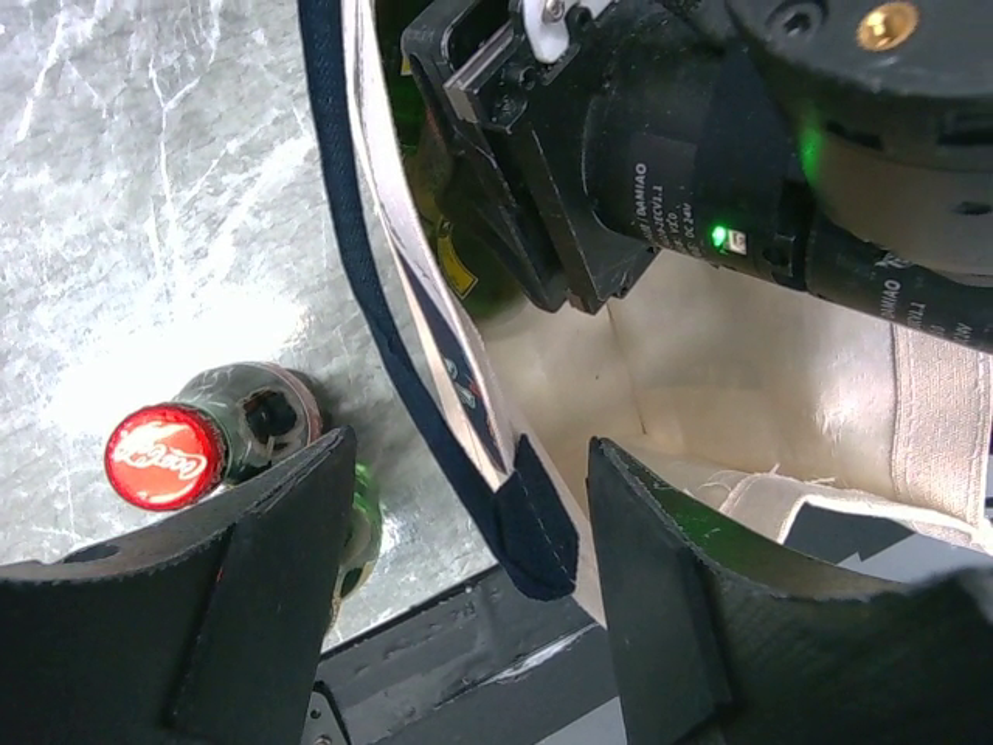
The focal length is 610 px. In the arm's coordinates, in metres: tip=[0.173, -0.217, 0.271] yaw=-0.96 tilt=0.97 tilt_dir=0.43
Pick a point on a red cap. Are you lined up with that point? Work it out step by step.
Red cap: pixel (163, 458)
Spot straight below the gripper: (392, 426)
Offset right in the image ≈ -0.074 m
Offset up in the image ≈ -0.003 m
Image right, in the arm's axes = (cos(yaw), sin(yaw)) = (cos(-0.96), sin(-0.96)) = (0.574, -0.819)
Image up, in the arm's axes = (-sin(yaw), cos(yaw)) = (0.819, 0.574)
Move = offset right * image right + offset up * image up = -0.074 * (0.574, -0.819) + (-0.003) * (0.819, 0.574) = (-0.045, 0.059) m
Target = tip + move = (0.173, -0.217) + (-0.045, 0.059) = (0.128, -0.158) m
Distance to move = sqrt((-0.045)^2 + 0.059^2) = 0.074 m
Lined up (within 0.02 m)? 0.074 >= 0.02, so no
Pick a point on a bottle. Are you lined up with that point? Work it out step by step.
Bottle: pixel (239, 418)
Spot straight below the gripper: (392, 426)
Offset right in the image ≈ -0.061 m
Offset up in the image ≈ 0.006 m
Image right, in the arm's axes = (cos(yaw), sin(yaw)) = (cos(-0.96), sin(-0.96)) = (0.574, -0.819)
Image up, in the arm's axes = (-sin(yaw), cos(yaw)) = (0.819, 0.574)
Move = offset right * image right + offset up * image up = -0.061 * (0.574, -0.819) + 0.006 * (0.819, 0.574) = (-0.030, 0.053) m
Target = tip + move = (0.173, -0.217) + (-0.030, 0.053) = (0.143, -0.164) m
Distance to move = sqrt((-0.030)^2 + 0.053^2) = 0.061 m
Lined up (within 0.02 m)? 0.061 >= 0.02, so no
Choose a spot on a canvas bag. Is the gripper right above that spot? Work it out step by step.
Canvas bag: pixel (770, 399)
Spot straight below the gripper: (392, 426)
Offset right in the image ≈ 0.167 m
Offset up in the image ≈ 0.016 m
Image right, in the arm's axes = (cos(yaw), sin(yaw)) = (cos(-0.96), sin(-0.96)) = (0.574, -0.819)
Image up, in the arm's axes = (-sin(yaw), cos(yaw)) = (0.819, 0.574)
Move = offset right * image right + offset up * image up = 0.167 * (0.574, -0.819) + 0.016 * (0.819, 0.574) = (0.109, -0.128) m
Target = tip + move = (0.173, -0.217) + (0.109, -0.128) = (0.282, -0.345) m
Distance to move = sqrt(0.109^2 + (-0.128)^2) = 0.168 m
Lined up (within 0.02 m)? 0.168 >= 0.02, so no
